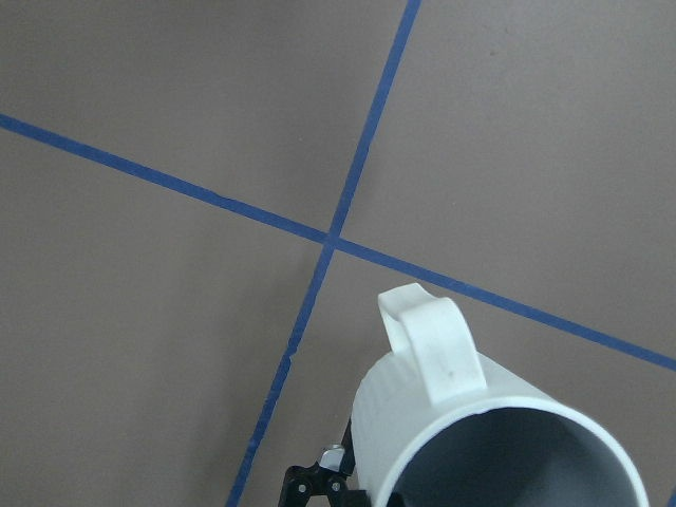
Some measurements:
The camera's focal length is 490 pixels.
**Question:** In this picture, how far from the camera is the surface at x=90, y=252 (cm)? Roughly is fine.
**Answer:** 39

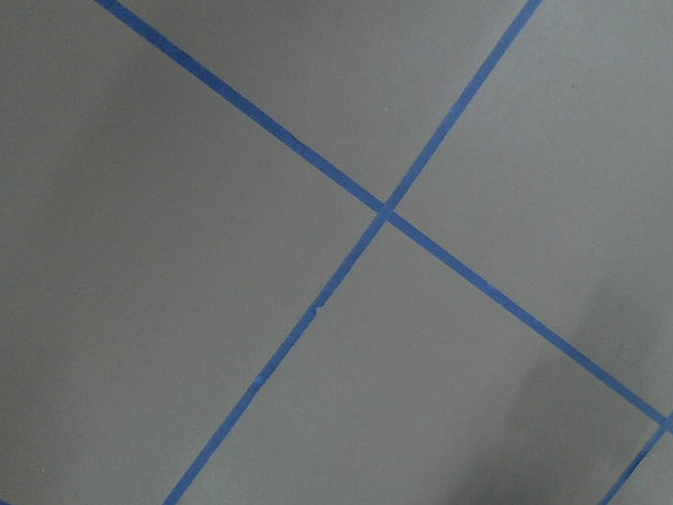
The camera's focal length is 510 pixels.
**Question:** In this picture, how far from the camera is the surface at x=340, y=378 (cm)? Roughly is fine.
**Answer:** 46

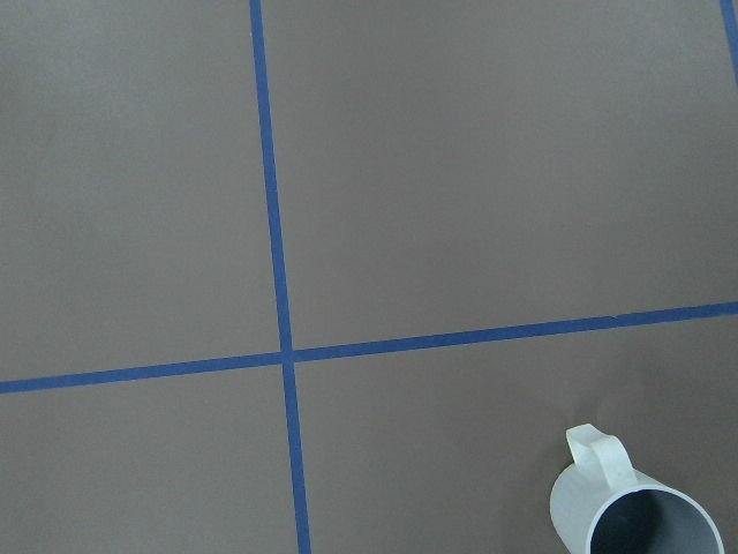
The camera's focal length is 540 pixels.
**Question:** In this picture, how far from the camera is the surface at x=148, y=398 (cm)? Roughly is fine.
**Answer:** 45

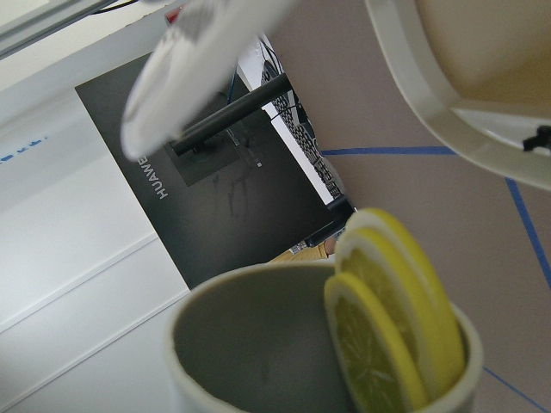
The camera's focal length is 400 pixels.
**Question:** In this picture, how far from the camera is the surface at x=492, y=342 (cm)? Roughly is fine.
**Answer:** 56

